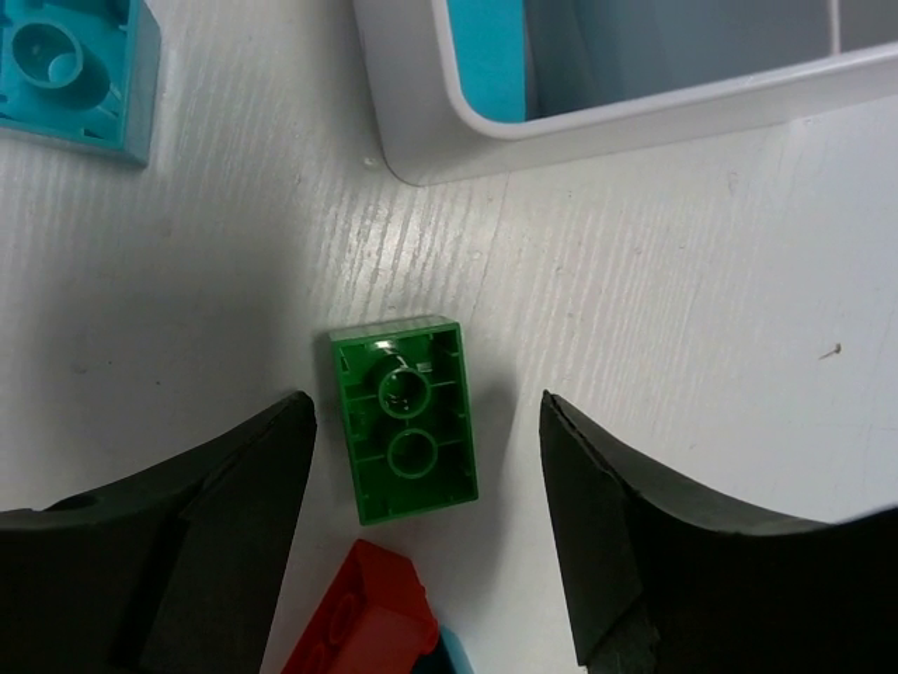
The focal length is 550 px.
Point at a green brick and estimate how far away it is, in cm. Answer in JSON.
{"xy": [400, 368], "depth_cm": 13.5}
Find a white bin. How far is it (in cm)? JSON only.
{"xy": [790, 59], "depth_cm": 7.6}
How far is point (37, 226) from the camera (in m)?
0.128
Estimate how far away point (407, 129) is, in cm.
11.4
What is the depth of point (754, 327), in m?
0.189
